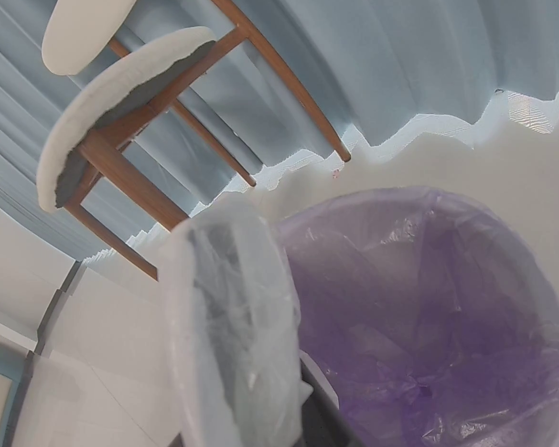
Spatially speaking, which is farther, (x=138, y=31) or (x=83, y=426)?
(x=83, y=426)

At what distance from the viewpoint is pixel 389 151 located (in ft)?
1.753

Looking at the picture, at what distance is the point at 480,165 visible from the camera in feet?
1.215

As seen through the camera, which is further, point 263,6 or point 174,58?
point 263,6

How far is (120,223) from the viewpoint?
1224mm

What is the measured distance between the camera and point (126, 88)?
0.642ft

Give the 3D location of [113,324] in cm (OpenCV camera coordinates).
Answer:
(-74.8, 45.1, 93.3)

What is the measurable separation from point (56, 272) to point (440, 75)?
12.895 ft

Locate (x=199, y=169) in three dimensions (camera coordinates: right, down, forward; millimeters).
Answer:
(-271, -184, 812)

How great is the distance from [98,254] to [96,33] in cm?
216.3

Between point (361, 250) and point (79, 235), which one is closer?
point (361, 250)

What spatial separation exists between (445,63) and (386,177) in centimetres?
25.0

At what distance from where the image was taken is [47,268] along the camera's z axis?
7.884 feet

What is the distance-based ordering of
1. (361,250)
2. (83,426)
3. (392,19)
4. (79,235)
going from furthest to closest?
(79,235)
(83,426)
(392,19)
(361,250)

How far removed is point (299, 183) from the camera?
0.678 meters

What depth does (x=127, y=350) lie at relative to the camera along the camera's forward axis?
0.730 metres

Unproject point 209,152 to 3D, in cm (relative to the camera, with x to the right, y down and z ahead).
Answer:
(-23.0, -23.7, 78.7)

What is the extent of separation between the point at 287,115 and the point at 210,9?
0.954 ft

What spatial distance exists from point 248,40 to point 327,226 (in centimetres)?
43.7

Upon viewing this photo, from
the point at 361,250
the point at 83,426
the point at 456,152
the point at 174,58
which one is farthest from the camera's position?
the point at 83,426

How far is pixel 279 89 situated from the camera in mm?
500

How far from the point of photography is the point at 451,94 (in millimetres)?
392

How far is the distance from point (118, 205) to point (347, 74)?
3.663 feet
